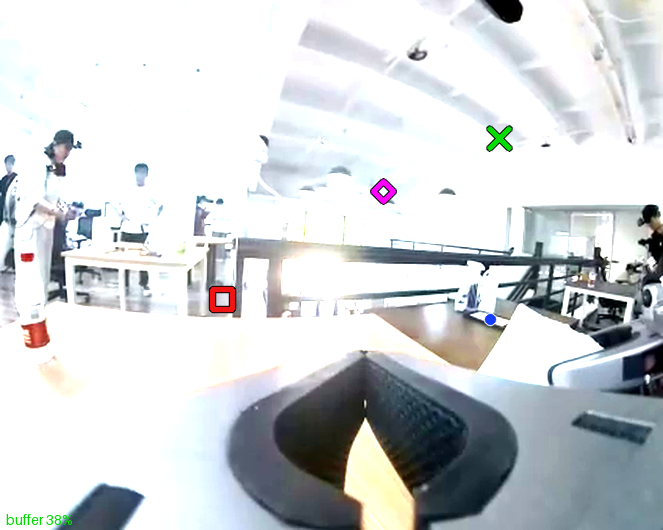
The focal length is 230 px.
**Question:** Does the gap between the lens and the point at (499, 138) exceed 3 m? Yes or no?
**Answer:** Yes.

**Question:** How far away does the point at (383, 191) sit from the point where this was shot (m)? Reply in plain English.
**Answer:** Depth: 5.66 m.

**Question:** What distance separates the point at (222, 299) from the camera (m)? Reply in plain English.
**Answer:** I'd say 3.22 m.

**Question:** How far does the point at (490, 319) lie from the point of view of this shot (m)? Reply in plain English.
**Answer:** That's 0.88 m.

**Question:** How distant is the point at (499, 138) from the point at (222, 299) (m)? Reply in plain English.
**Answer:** Around 6.15 m.

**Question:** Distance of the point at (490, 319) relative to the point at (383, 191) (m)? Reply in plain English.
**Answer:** Close to 5.26 m.

